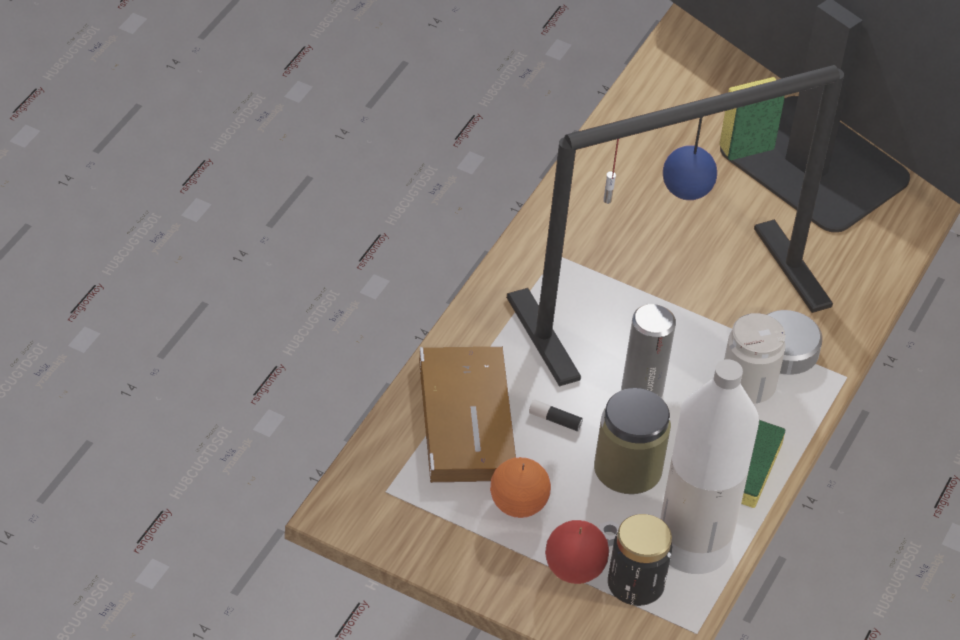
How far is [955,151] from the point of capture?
3.434 m

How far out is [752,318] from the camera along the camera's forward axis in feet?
10.902

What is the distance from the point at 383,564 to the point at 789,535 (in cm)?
134.1

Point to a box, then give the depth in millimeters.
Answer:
(465, 412), 3287 millimeters

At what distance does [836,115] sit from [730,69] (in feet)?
0.885

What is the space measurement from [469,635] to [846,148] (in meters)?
1.012

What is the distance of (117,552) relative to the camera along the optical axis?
4.236m

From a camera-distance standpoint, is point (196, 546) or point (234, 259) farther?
point (234, 259)

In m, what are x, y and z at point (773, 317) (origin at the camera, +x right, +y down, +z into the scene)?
(0.368, -0.003, 3.415)

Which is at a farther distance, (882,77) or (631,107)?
(631,107)

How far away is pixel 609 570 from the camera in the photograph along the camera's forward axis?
3.136 m

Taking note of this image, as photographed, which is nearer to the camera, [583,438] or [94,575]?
[583,438]

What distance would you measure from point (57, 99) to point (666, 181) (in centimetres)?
192.2

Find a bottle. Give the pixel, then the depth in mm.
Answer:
(709, 471), 3039 mm

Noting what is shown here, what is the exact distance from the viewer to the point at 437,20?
202.09 inches

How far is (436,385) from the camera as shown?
3313mm

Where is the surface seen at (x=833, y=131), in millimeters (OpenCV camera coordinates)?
(464, -248, 3573)

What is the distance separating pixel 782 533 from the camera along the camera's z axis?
14.280 ft

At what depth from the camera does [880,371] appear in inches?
181.27
